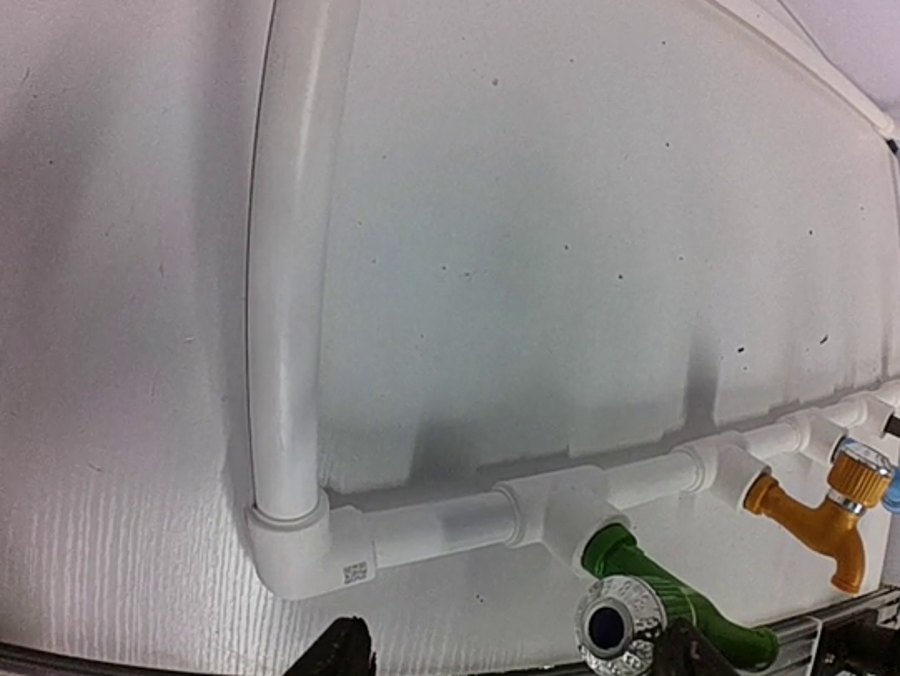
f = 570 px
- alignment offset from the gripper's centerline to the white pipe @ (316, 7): 5.4 centimetres left, 11.6 centimetres up
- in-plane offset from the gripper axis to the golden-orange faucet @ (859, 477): 19.9 centimetres right, 10.1 centimetres down
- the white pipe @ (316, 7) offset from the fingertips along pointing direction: 8.8 centimetres
